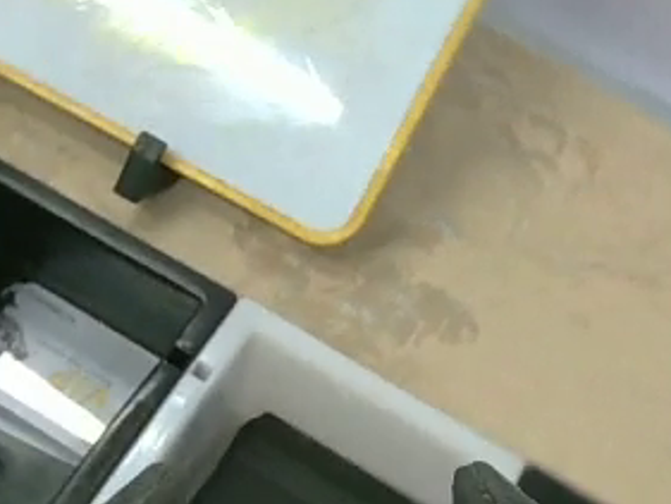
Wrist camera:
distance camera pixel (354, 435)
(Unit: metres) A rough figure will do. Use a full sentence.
From where the picture was taken, pixel (354, 435) is about 0.36 m away.
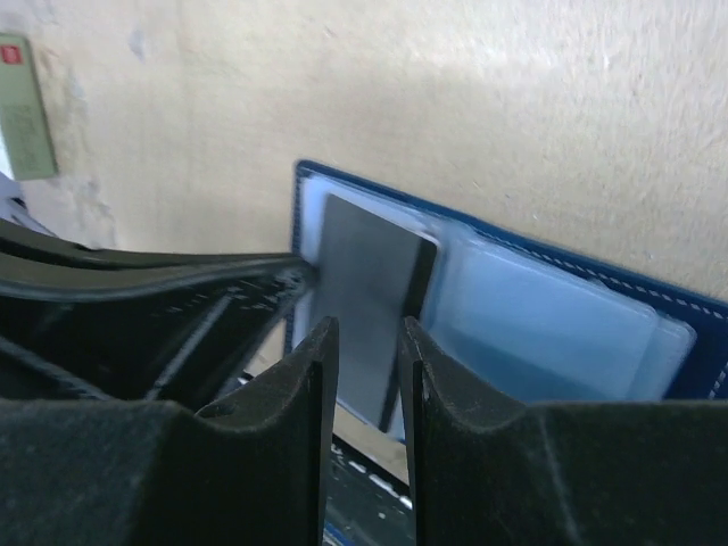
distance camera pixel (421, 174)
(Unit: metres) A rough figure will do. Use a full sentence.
From where the picture was taken, pixel (421, 174) is about 0.15 m away.
